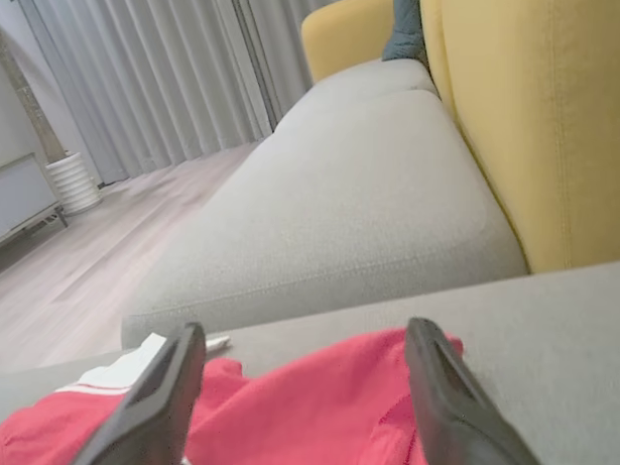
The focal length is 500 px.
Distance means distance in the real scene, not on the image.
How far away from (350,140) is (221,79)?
9.549 feet

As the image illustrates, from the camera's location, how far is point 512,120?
56.2 centimetres

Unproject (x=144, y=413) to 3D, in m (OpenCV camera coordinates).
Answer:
(-0.027, 0.030, 0.079)

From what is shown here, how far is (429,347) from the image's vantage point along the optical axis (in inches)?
3.78

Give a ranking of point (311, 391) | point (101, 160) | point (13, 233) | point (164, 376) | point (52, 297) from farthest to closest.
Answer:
point (101, 160), point (13, 233), point (52, 297), point (311, 391), point (164, 376)

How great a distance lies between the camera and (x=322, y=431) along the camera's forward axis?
27.2cm

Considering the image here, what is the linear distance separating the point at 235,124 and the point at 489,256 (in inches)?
136.87

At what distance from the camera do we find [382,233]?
0.633 meters

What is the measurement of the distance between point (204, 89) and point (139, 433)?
156.16 inches

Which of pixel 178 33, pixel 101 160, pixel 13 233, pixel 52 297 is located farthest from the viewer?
pixel 101 160

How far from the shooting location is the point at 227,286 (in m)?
0.653

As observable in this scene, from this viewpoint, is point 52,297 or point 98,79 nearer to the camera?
point 52,297

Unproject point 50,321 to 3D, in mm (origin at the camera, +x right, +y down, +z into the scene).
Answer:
(-926, 315, 1722)

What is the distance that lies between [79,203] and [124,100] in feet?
3.194

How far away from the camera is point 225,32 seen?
363.7 cm

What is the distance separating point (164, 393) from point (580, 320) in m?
0.323

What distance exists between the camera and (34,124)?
10.910 ft

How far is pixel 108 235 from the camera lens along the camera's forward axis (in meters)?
2.612

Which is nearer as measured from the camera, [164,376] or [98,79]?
[164,376]

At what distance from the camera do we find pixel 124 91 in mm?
3924

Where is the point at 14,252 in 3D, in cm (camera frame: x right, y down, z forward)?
(-179.0, 12.1, 296.0)

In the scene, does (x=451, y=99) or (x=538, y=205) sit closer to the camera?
(x=538, y=205)

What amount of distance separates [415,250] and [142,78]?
12.235ft
